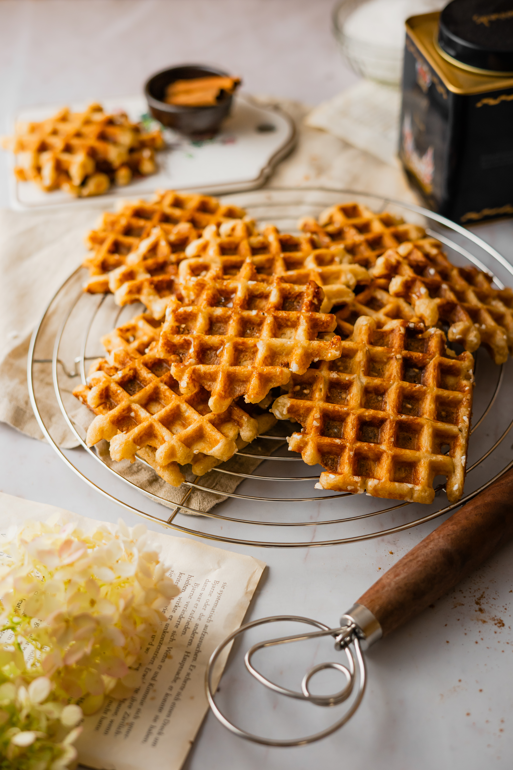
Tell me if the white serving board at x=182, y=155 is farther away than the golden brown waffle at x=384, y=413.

yes

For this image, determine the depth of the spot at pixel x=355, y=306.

53.2cm

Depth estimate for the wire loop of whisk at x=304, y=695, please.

39.1cm

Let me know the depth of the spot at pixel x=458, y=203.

64.8cm

